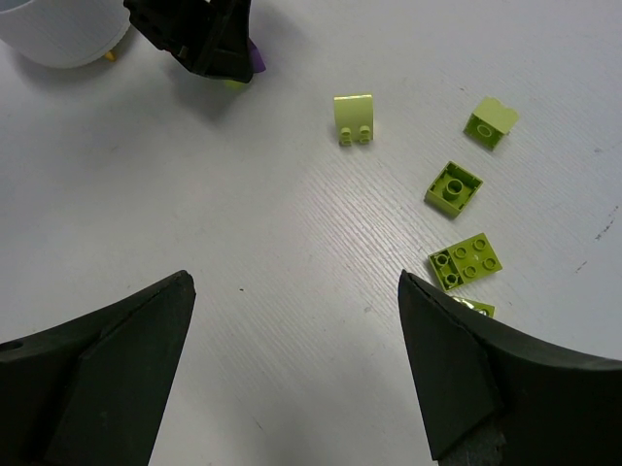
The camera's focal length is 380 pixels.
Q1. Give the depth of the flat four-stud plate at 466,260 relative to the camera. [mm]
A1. I'd say 296mm.

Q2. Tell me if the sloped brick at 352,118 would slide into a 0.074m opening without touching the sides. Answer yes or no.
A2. yes

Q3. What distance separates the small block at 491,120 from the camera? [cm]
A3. The small block at 491,120 sits about 30.4cm away.

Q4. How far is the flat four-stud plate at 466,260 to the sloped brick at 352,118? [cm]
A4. 14.7cm or so.

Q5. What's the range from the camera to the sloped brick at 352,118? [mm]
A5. Somewhere near 317mm.

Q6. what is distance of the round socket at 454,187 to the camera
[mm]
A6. Estimated at 317mm.

